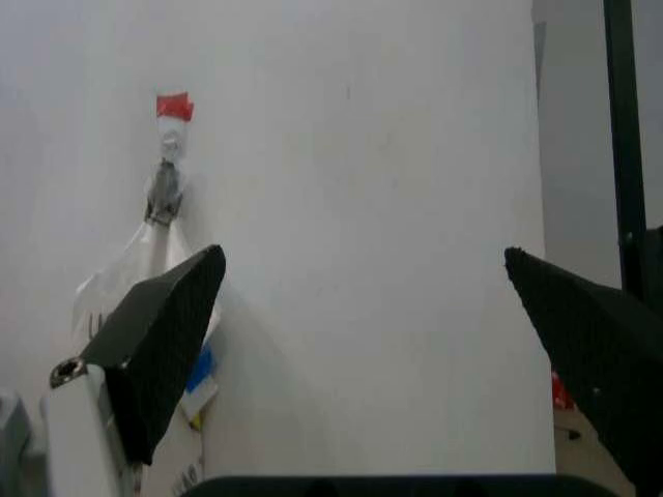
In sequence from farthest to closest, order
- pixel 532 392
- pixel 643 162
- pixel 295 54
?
pixel 643 162 → pixel 295 54 → pixel 532 392

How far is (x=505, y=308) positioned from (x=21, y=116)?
79.6 cm

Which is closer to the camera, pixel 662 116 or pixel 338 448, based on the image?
pixel 338 448

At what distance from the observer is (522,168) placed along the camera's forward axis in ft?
1.502

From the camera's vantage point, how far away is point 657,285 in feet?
2.682

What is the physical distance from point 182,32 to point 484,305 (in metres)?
0.547

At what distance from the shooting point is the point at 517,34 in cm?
47.8

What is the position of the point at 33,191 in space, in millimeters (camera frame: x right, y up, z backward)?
(-481, 74, -544)

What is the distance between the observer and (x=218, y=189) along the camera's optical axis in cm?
49.6

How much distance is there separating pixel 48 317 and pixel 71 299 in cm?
4.6

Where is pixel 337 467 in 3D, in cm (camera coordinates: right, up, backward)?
(1.2, -20.7, -42.8)

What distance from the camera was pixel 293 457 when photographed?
0.432m

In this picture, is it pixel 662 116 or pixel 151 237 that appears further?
pixel 662 116

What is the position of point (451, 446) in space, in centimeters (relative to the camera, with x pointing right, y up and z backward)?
(15.0, -17.9, -40.7)

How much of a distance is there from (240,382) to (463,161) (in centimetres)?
38.1

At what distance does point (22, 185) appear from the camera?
21.74 inches

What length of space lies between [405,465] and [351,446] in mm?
68

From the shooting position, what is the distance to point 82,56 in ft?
1.834

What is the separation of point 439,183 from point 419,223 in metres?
0.052

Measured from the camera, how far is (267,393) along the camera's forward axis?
1.456 ft

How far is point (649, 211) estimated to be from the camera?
0.874 meters

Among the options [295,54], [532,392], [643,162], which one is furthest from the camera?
[643,162]

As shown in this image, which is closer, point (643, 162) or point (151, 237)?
point (151, 237)
